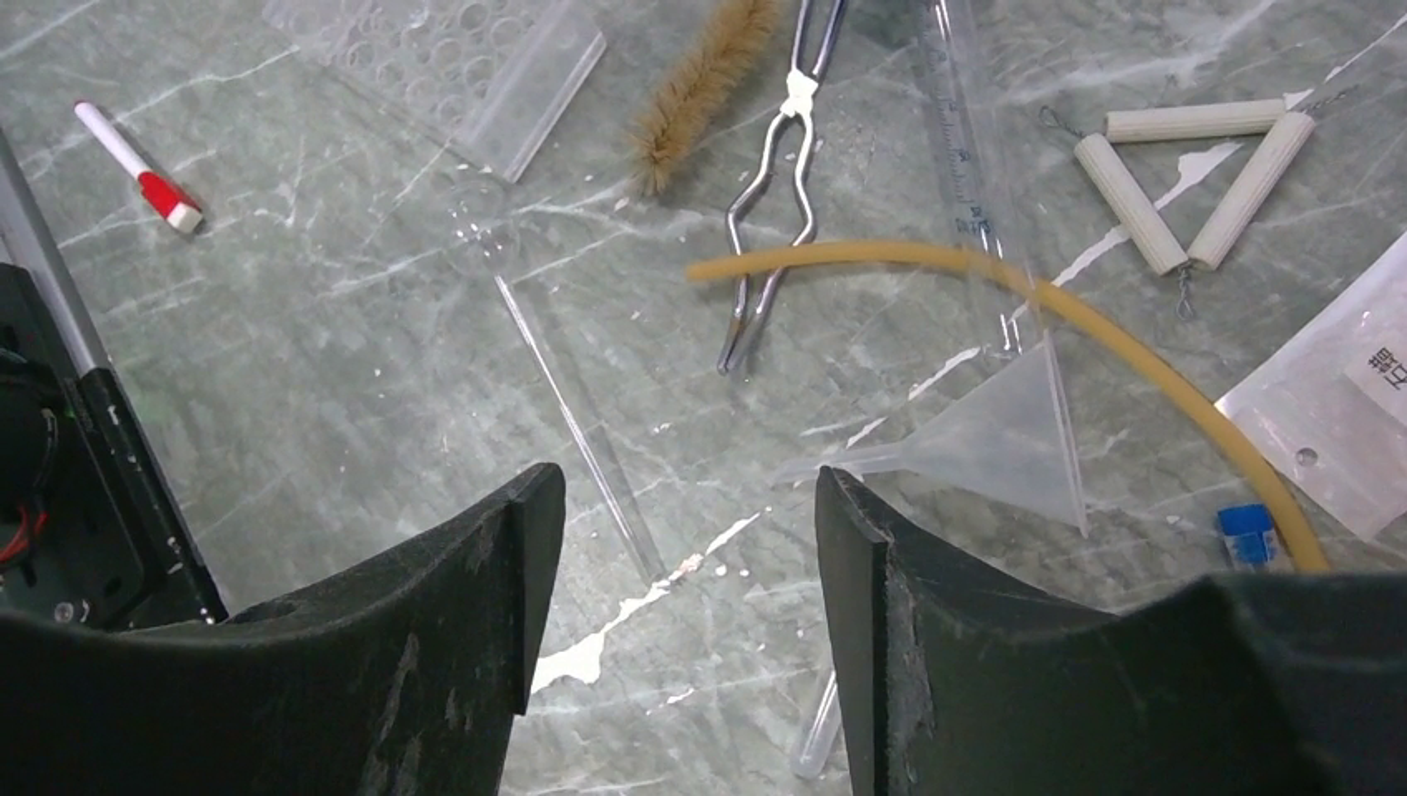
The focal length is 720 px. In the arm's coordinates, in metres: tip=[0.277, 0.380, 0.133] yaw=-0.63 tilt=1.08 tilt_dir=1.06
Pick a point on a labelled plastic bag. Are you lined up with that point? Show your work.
Labelled plastic bag: at (1316, 407)
Going straight down, the gripper lands at: (777, 507)
Offset right in the picture ≈ 0.176 m
Offset up in the picture ≈ 0.029 m
Picture right, in the arm's axes = (cos(yaw), sin(yaw)) = (cos(-0.63), sin(-0.63)) = (0.808, -0.589)
Picture up, in the arm's axes = (-sin(yaw), cos(yaw)) = (0.589, 0.808)
Move = offset right × picture right + offset up × picture up = 0.176 × (0.808, -0.589) + 0.029 × (0.589, 0.808) = (0.159, -0.080) m
New position = tip + move = (0.277, 0.380) + (0.159, -0.080) = (0.436, 0.300) m
Distance to move = √(0.159² + (-0.080)²) = 0.178 m
Lined up (within 0.02 m)? 0.178 ≥ 0.02, so no
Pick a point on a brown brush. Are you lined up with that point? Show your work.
Brown brush: at (710, 70)
Going straight down, the gripper lands at: (777, 507)
Offset right in the picture ≈ -0.021 m
Offset up in the picture ≈ 0.169 m
Picture right, in the arm's axes = (cos(yaw), sin(yaw)) = (cos(-0.63), sin(-0.63)) = (0.808, -0.589)
Picture up, in the arm's axes = (-sin(yaw), cos(yaw)) = (0.589, 0.808)
Move = offset right × picture right + offset up × picture up = -0.021 × (0.808, -0.589) + 0.169 × (0.589, 0.808) = (0.083, 0.149) m
New position = tip + move = (0.277, 0.380) + (0.083, 0.149) = (0.360, 0.529) m
Distance to move = √(0.083² + 0.149²) = 0.171 m
Lined up (within 0.02 m)? 0.171 ≥ 0.02, so no
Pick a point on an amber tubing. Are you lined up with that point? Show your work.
Amber tubing: at (906, 252)
Going straight down, the gripper lands at: (777, 507)
Offset right in the picture ≈ 0.051 m
Offset up in the picture ≈ 0.092 m
Picture right, in the arm's axes = (cos(yaw), sin(yaw)) = (cos(-0.63), sin(-0.63)) = (0.808, -0.589)
Picture up, in the arm's axes = (-sin(yaw), cos(yaw)) = (0.589, 0.808)
Move = offset right × picture right + offset up × picture up = 0.051 × (0.808, -0.589) + 0.092 × (0.589, 0.808) = (0.095, 0.044) m
New position = tip + move = (0.277, 0.380) + (0.095, 0.044) = (0.372, 0.424) m
Distance to move = √(0.095² + 0.044²) = 0.105 m
Lined up (within 0.02 m)? 0.105 ≥ 0.02, so no
